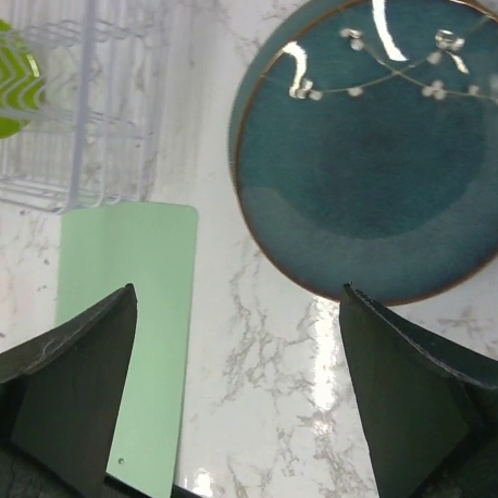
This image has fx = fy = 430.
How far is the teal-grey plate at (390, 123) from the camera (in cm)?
27.5
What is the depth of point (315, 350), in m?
0.356
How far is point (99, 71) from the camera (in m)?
0.495
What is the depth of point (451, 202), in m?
0.276
